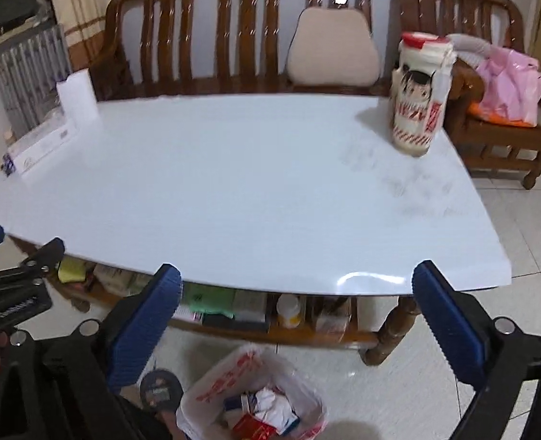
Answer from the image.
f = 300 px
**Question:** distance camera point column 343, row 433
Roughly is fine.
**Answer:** Around 58 cm.

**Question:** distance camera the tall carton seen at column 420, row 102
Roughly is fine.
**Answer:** Around 37 cm.

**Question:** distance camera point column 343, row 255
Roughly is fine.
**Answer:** Around 33 cm.

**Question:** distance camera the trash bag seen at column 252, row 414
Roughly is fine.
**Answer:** Around 56 cm.

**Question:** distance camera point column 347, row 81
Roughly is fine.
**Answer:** Around 115 cm.

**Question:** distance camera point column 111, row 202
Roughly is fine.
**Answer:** Around 42 cm.

